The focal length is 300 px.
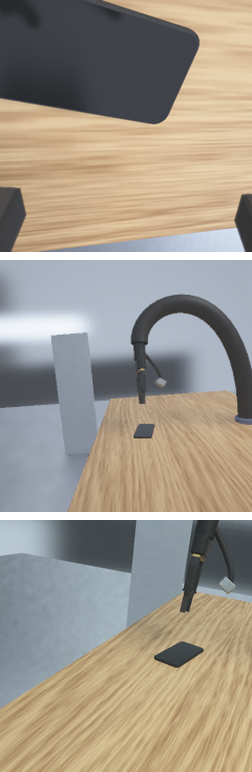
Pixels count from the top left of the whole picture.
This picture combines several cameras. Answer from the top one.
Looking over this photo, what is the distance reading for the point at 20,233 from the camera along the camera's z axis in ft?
0.853

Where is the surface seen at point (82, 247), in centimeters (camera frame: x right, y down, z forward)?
(-23.2, 64.9, 162.5)

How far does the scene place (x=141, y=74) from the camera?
7.44 inches

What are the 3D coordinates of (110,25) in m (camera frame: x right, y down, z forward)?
(-0.009, -0.056, 0.168)

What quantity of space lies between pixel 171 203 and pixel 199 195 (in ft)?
0.091

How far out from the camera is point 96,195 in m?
0.253

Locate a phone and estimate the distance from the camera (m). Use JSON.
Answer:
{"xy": [62, 55], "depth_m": 0.172}

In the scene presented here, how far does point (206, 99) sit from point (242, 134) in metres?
0.055

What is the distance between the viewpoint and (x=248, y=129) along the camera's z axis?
24.7 cm

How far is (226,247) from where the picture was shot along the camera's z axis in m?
1.951

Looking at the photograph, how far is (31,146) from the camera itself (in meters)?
0.213

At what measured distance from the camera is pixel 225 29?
0.629ft

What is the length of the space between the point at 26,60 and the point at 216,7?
118 mm

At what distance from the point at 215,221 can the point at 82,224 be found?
14.0 centimetres

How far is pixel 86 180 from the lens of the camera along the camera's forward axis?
241mm
